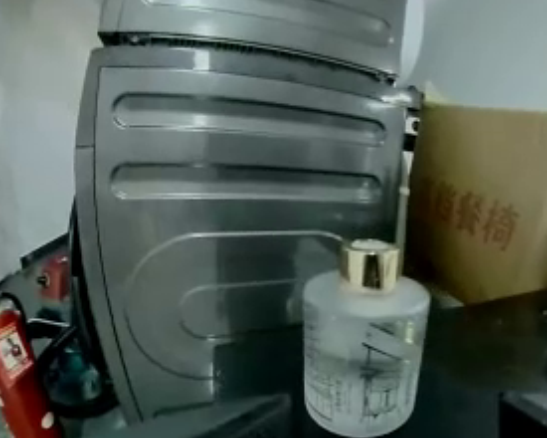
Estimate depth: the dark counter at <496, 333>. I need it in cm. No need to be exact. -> 23 centimetres.
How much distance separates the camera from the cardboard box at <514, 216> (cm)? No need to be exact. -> 43 centimetres.
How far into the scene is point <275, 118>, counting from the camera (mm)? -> 452 millimetres.
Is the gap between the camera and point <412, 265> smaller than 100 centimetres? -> Yep.
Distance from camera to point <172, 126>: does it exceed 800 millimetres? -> Nope.
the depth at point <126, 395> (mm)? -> 477 millimetres.
